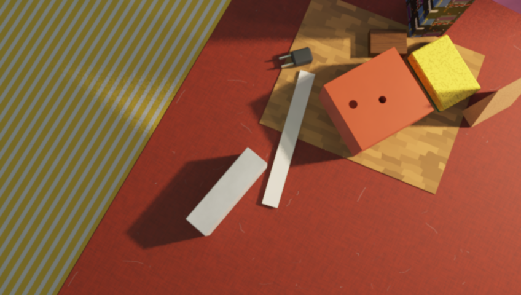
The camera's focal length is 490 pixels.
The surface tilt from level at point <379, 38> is 0°.
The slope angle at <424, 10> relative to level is 90°.
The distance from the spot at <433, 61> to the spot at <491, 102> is 0.10 m.
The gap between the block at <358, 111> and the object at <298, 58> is 0.05 m.
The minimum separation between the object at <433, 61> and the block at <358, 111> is 0.03 m.
